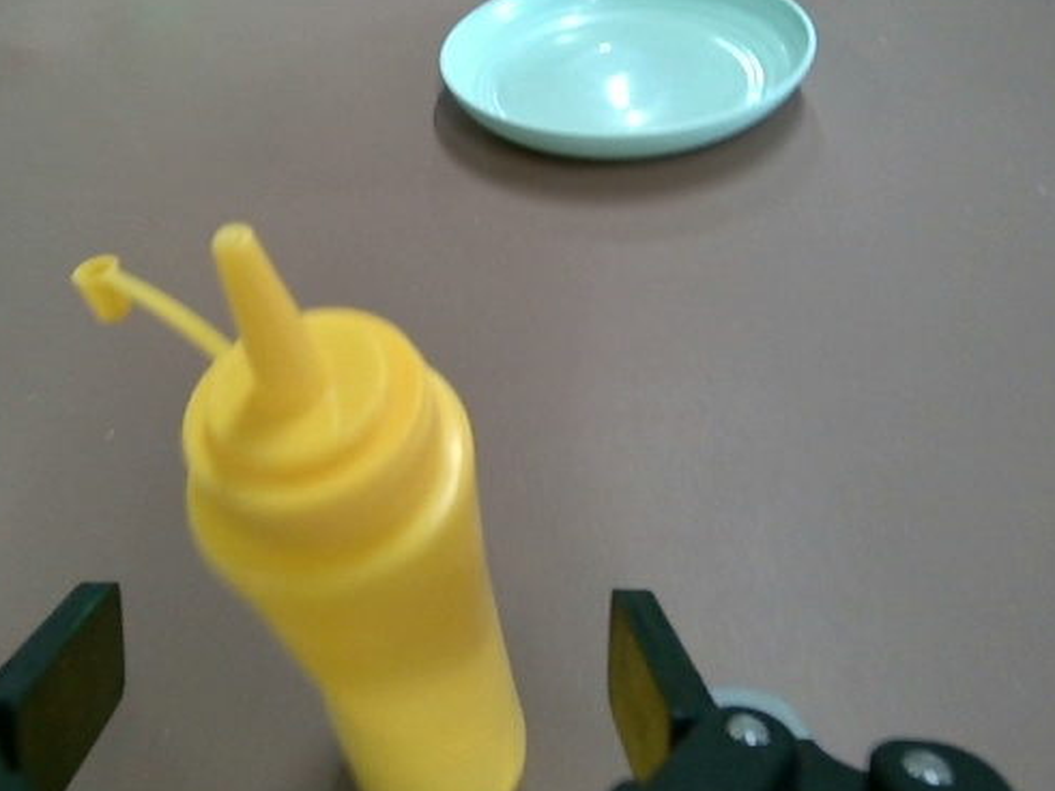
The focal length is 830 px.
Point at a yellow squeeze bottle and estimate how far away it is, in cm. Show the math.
Pixel: (334, 512)
Endpoints: (218, 572), (471, 453)
Apparent span = sqrt((471 - 218)**2 + (572 - 453)**2) = 280 px
Actual span ~ 4.1 cm
Depth = focal length * actual span / apparent span = 830 * 4.1 / 280 = 12.2 cm
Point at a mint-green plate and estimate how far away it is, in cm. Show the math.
Pixel: (622, 61)
Endpoints: (441, 62), (811, 62)
Apparent span = 811 - 441 = 370 px
Actual span ~ 19.2 cm
Depth = focal length * actual span / apparent span = 830 * 19.2 / 370 = 43.1 cm
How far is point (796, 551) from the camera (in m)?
0.249
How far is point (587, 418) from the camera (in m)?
0.298
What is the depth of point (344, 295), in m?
0.367
